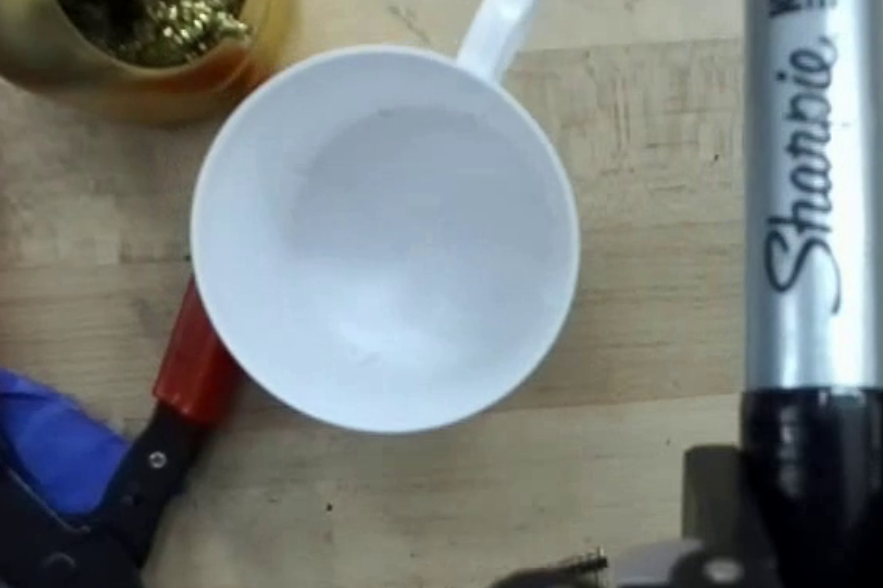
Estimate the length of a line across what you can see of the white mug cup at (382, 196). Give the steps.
True size ≈ 7.1 cm
Edge pixels: (192, 218), (567, 176)
Size in the image = √((567 - 192)² + (218 - 176)²) = 377 px
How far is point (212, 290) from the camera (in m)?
0.22
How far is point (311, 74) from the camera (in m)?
0.22
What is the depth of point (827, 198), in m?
0.16
